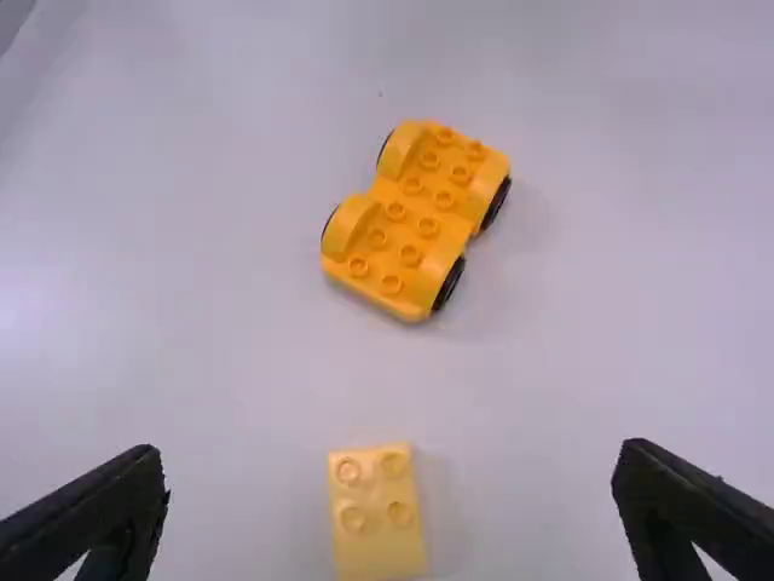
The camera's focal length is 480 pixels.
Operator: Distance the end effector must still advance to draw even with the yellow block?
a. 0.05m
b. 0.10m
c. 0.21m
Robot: a
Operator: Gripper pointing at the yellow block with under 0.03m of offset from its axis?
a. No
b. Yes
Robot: a
